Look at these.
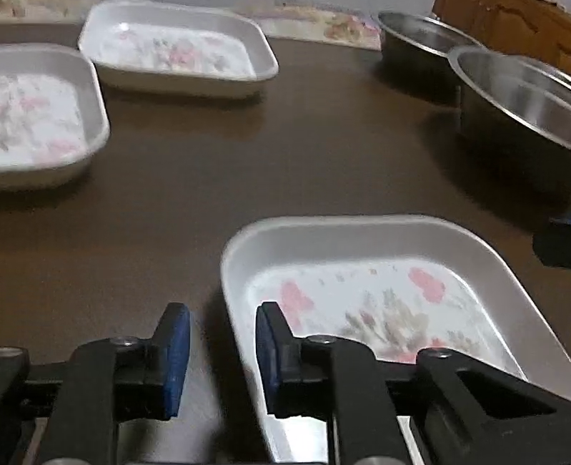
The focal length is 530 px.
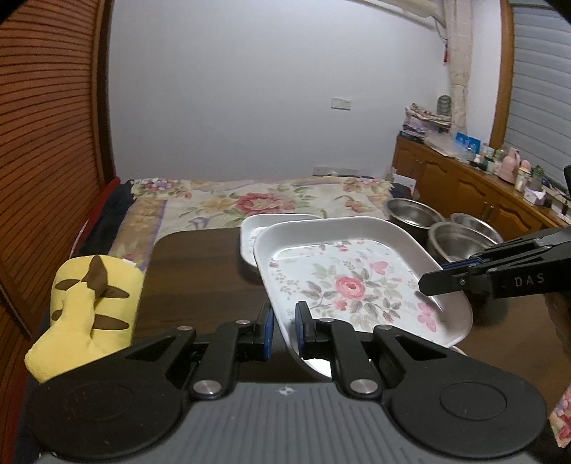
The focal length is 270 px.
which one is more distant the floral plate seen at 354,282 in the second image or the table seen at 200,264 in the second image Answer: Comparing how far the floral plate seen at 354,282 in the second image and the table seen at 200,264 in the second image are from the camera, the farther is the table.
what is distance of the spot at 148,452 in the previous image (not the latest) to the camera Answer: The spot at 148,452 in the previous image (not the latest) appears at a camera distance of 16.8 centimeters.
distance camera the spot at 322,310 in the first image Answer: The depth of the spot at 322,310 in the first image is 23.0 centimeters.
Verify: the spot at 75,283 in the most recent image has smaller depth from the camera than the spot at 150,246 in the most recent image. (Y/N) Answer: Y
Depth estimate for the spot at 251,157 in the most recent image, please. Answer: The distance between the lens and the spot at 251,157 in the most recent image is 201.7 centimeters.
